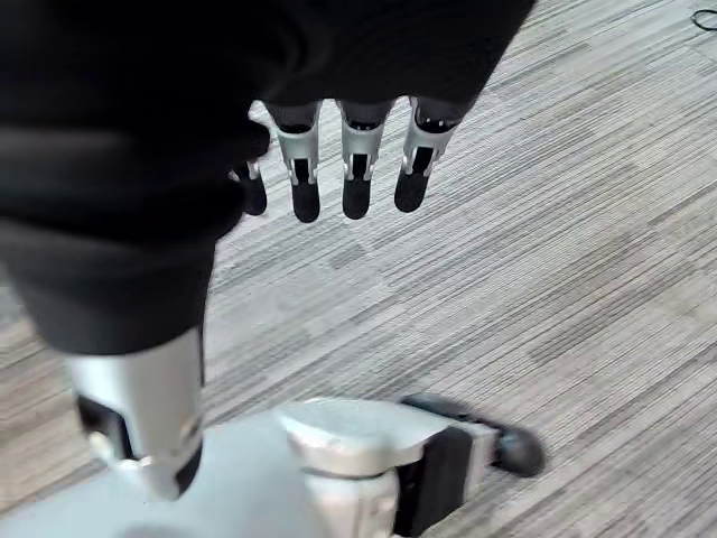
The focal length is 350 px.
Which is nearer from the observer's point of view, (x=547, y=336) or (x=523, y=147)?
(x=547, y=336)

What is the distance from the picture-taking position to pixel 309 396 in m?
0.500

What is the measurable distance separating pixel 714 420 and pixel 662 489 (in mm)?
116

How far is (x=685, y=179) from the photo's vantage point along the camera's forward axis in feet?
1.901

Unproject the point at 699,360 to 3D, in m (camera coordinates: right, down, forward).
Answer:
(0.473, 0.097, 0.473)

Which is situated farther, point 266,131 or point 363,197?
point 363,197

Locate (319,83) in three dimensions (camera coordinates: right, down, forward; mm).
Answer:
(-6, -43, 74)

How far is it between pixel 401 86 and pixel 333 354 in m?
0.466

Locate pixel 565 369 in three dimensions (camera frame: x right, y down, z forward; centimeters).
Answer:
(29.6, 11.1, 48.6)

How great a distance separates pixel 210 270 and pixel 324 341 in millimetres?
465

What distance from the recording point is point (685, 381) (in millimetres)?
465

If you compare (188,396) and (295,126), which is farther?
(295,126)

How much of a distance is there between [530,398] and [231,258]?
50.7 cm

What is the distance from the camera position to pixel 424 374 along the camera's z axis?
1.637 feet

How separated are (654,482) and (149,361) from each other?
590 mm

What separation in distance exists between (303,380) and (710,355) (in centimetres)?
56.2

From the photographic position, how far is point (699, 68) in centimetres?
66.9

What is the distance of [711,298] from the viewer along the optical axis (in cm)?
50.3

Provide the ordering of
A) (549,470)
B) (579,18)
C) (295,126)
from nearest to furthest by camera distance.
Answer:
1. (295,126)
2. (549,470)
3. (579,18)

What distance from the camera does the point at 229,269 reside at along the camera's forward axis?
59.4 cm

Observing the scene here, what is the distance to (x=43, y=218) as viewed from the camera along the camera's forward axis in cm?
5.2

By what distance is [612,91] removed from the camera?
665mm

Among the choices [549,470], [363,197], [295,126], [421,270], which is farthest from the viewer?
[421,270]
